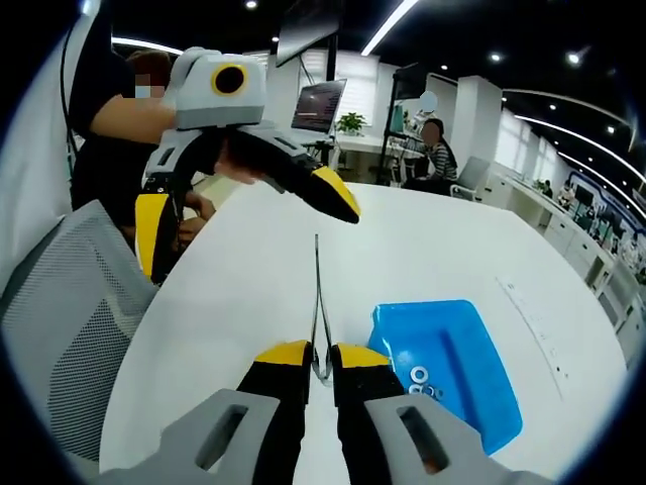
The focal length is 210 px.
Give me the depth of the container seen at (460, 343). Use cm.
Roughly 18.4 cm.
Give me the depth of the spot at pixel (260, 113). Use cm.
Roughly 15.4 cm.
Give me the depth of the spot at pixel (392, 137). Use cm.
Roughly 180.0 cm.
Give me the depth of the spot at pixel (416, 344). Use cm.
Roughly 20.1 cm.
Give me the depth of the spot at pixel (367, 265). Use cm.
Roughly 31.6 cm.
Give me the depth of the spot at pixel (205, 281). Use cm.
Roughly 25.4 cm.
